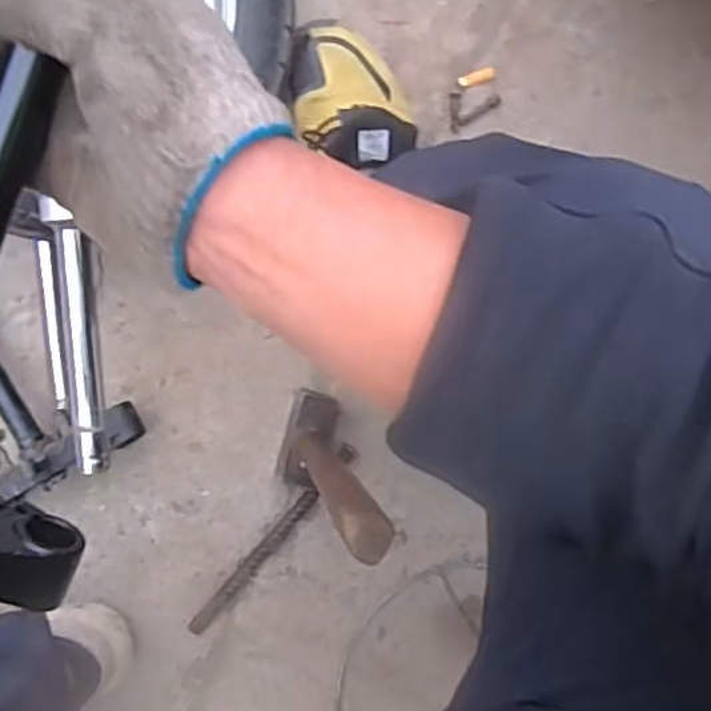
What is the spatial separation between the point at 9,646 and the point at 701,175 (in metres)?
0.790

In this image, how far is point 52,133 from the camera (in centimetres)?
30.2

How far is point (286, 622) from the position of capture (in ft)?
2.655

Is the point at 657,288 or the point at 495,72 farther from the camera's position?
the point at 495,72

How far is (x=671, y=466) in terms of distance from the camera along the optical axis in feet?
0.866

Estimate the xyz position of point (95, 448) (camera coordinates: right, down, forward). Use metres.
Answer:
(-0.206, 0.072, 0.604)

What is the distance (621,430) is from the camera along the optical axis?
26.7 centimetres

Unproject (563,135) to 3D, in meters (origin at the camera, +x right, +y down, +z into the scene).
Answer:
(0.197, -0.216, 0.818)

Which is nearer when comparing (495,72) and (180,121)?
(180,121)

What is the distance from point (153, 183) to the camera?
0.847ft

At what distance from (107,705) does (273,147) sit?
682mm

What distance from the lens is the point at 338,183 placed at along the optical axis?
0.275 m

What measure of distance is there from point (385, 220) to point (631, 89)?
2.100 feet

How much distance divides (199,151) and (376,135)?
43.8 cm

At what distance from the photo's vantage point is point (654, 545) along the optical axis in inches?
11.02

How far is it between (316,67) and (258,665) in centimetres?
58.8

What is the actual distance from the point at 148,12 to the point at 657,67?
700 mm

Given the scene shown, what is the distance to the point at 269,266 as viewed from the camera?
0.276 meters

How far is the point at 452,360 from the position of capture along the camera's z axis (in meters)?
0.271

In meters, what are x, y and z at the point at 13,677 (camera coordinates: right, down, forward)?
(-0.272, 0.255, 0.604)
